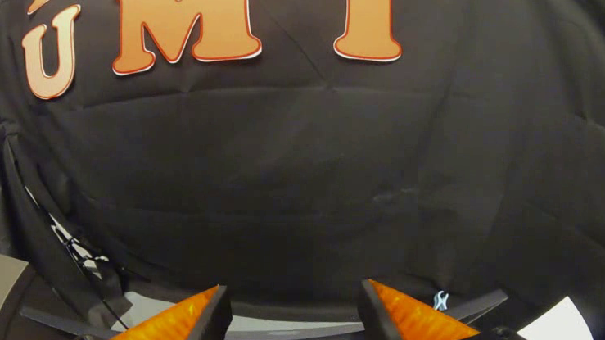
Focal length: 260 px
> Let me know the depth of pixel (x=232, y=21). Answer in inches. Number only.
20.0
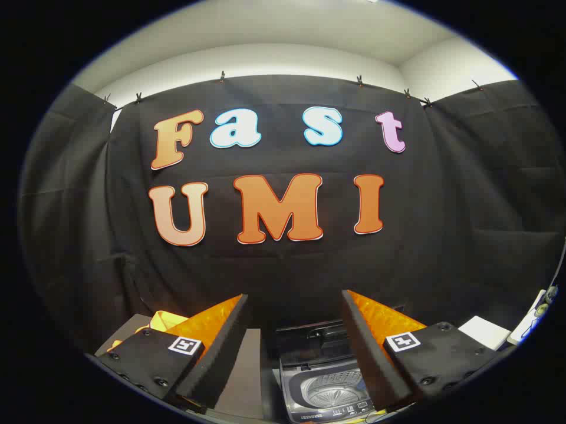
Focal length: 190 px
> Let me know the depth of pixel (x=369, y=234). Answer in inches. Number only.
34.2
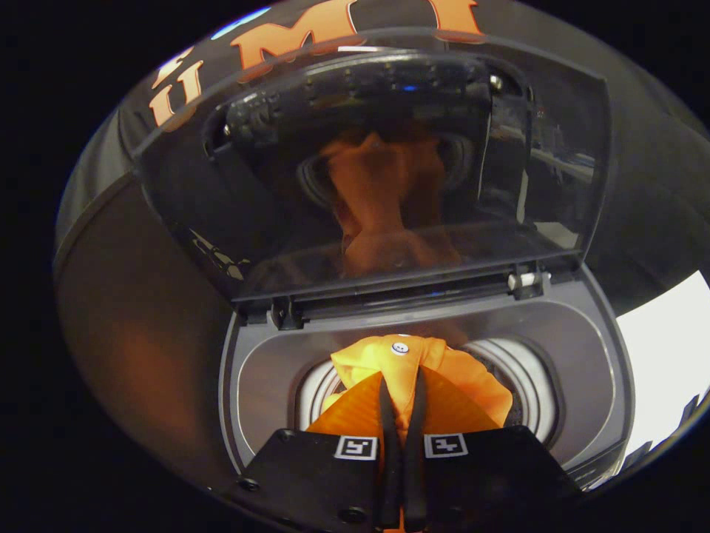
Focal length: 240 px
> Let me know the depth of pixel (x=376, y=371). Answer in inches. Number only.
5.2
